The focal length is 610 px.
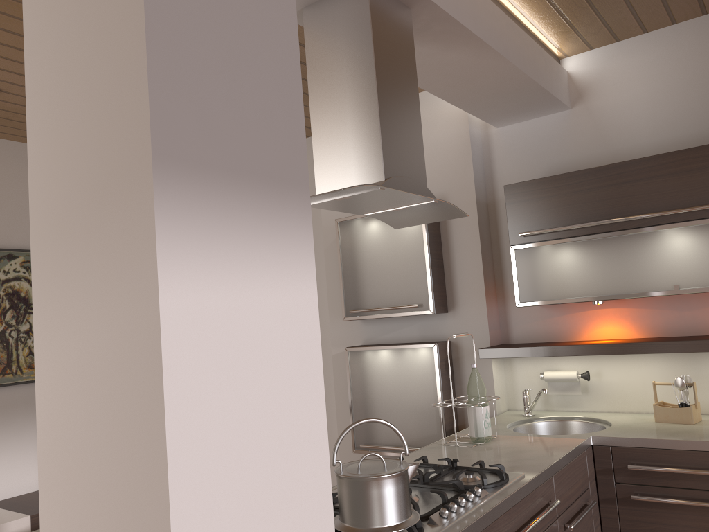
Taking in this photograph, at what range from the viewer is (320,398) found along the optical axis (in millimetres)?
1276

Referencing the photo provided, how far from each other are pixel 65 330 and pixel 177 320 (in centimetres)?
28

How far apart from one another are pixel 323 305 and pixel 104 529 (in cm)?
300

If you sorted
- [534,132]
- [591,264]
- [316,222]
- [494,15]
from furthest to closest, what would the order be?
1. [316,222]
2. [534,132]
3. [591,264]
4. [494,15]

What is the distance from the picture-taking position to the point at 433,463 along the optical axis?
2.25 metres

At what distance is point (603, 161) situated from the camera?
119 inches

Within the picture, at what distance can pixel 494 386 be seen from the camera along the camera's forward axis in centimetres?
318

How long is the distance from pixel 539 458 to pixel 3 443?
299cm

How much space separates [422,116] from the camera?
3469mm

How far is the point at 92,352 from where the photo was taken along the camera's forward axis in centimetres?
109

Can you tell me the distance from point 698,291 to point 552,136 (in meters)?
1.10

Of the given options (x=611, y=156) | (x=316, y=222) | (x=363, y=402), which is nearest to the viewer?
(x=611, y=156)

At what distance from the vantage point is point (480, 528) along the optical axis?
63.7 inches

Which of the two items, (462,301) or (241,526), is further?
(462,301)

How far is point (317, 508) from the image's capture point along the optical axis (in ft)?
4.03

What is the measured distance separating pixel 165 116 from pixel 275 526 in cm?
76

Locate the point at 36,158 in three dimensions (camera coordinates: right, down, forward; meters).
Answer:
(-0.63, -0.21, 1.22)

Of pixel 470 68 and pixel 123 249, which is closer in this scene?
pixel 123 249

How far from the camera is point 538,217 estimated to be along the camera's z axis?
290 cm

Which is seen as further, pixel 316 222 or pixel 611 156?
pixel 316 222

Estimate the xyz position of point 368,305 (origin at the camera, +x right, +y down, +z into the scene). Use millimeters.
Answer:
(80, 224, 3457)

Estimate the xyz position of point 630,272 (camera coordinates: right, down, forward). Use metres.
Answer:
(1.20, 0.03, 2.66)

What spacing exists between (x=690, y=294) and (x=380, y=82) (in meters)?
1.90
